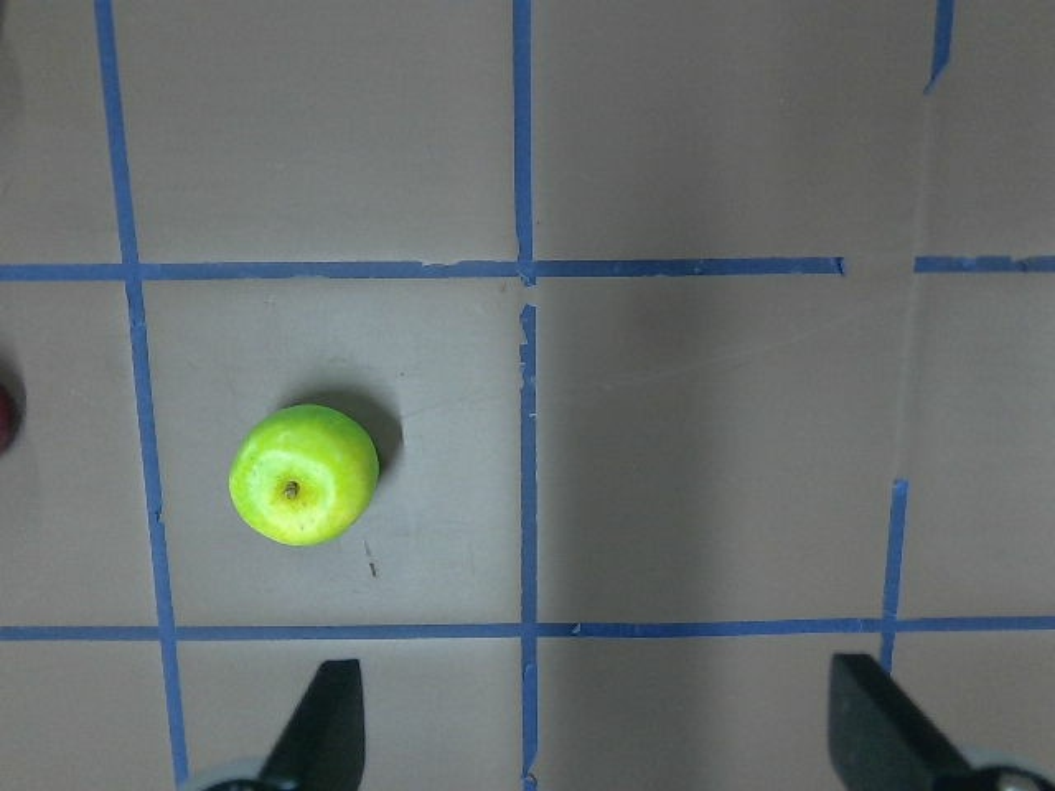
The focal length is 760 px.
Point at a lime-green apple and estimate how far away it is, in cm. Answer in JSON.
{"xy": [302, 482], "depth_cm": 42.4}
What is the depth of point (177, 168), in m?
0.45
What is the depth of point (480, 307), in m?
0.47
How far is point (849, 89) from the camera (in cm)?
44.4
